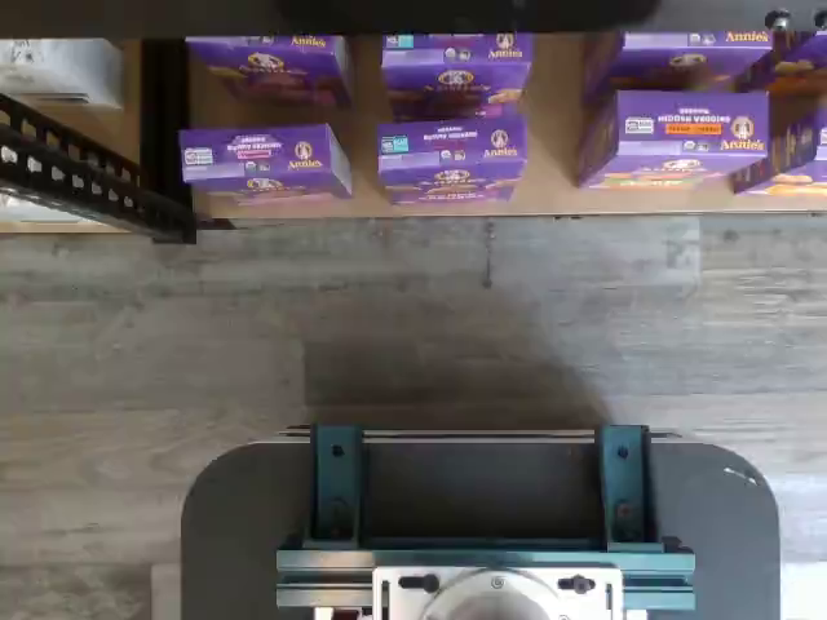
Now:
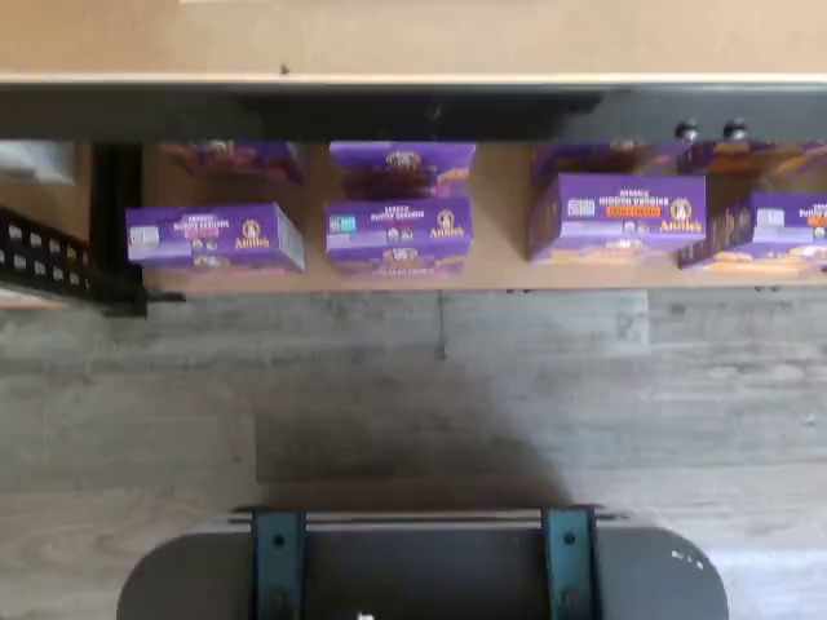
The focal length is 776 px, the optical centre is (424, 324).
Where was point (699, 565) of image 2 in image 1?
[752, 481]
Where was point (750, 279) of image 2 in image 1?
[805, 205]
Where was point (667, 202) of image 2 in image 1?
[728, 119]
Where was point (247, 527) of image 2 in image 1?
[306, 439]
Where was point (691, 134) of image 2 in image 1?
[782, 23]
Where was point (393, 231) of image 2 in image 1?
[446, 152]
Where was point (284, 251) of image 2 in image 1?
[335, 174]
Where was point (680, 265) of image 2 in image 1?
[735, 190]
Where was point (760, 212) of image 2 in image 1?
[823, 131]
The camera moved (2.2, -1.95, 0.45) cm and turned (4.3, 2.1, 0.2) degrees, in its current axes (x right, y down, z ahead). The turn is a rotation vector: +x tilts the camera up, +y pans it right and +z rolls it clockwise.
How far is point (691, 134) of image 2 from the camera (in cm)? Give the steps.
Same point in image 1: (782, 23)
Lens distortion: small
Corrected for the turn = (782, 23) rotated by (-4.3, -2.1, -0.2) degrees = (739, 91)
Shift in x = 739 - 691 = 48 px
Pixels from centre = 739 - 424 = 315 px
Depth = (focal length * move right - pixels from centre * move ahead) / shift = (776 * 2.2 - 315 * 0.45) / 48 = (1707.2 - 141.75) / 48 = 1565.45 / 48 = 32.6 cm
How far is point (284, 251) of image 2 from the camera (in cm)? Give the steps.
Same point in image 1: (335, 174)
Lens distortion: small
Corrected for the turn = (335, 174) rotated by (-4.3, -2.1, -0.2) degrees = (307, 233)
Shift in x = 307 - 284 = 23 px
Pixels from centre = 307 - 424 = -117 px
Depth = (focal length * move right - pixels from centre * move ahead) / shift = (776 * 2.2 - (-117) * 0.45) / 23 = (1707.2 - (-52.65)) / 23 = 1759.85 / 23 = 76.5 cm
